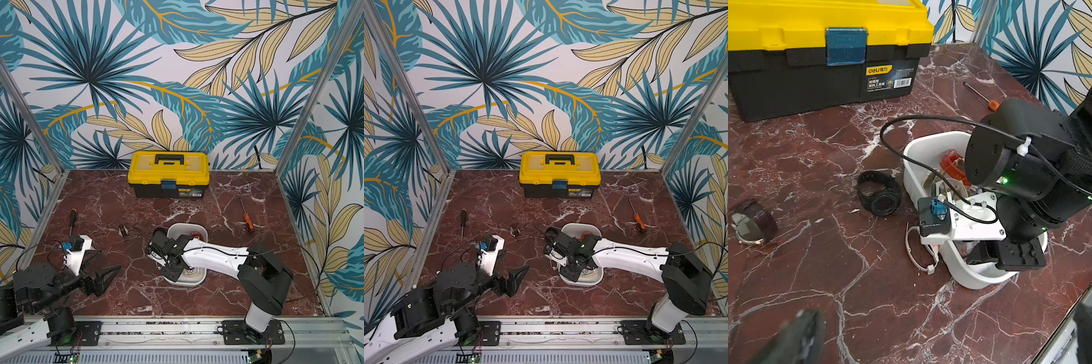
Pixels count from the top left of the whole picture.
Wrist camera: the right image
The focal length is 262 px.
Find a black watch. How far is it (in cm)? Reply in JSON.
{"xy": [879, 197], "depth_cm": 37.9}
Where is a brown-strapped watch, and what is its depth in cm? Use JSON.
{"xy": [753, 221], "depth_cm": 28.8}
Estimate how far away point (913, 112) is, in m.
0.585
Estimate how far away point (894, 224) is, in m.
0.404
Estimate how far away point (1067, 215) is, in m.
0.244
